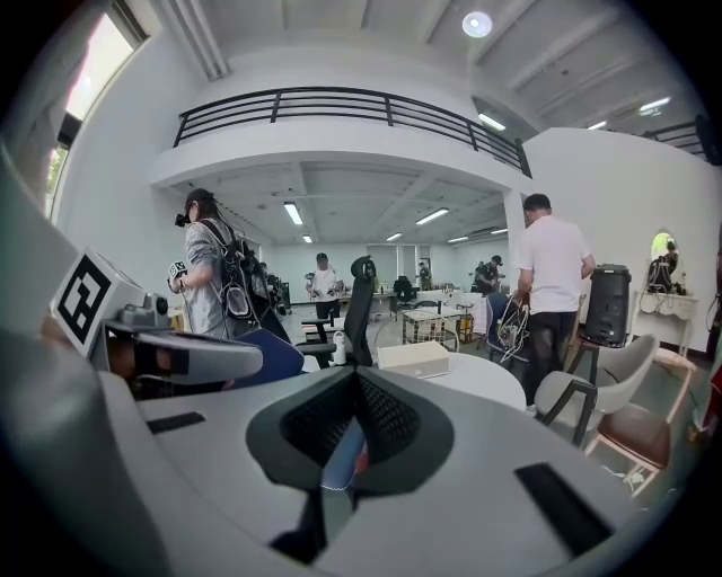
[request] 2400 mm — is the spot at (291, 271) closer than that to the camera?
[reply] Nope
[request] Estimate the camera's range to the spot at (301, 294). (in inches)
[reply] 189.9 in
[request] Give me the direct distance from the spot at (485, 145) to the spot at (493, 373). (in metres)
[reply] 3.653 m
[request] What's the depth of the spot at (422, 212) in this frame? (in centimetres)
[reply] 409.2 cm
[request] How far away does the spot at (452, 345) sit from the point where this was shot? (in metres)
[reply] 2.147 m
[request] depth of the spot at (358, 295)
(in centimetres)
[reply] 119.7 cm
